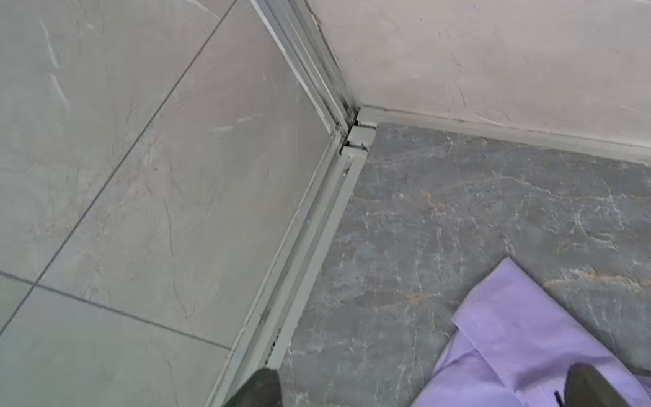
Estimate depth: pixel (420,68). Answer in centimeters. -> 44.9 cm
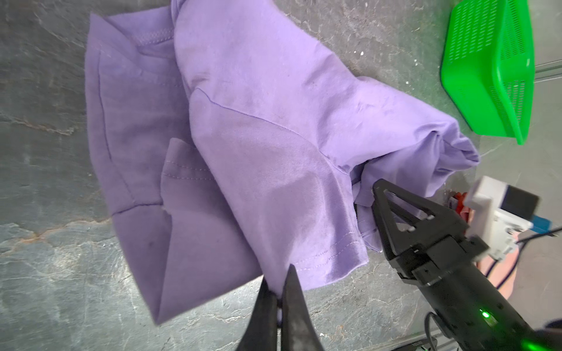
Estimate depth: pixel (67,51). Answer in centimeters. -> 12.9 cm
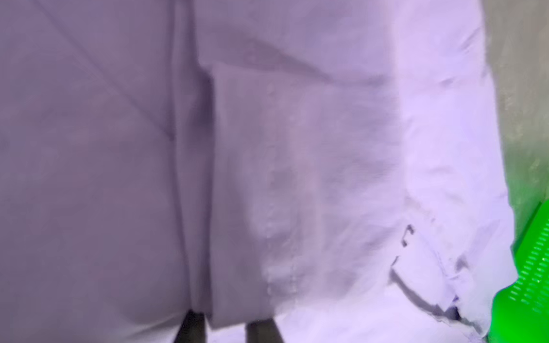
Estimate depth: pixel (376,108). Answer in centimeters. -> 10.5 cm
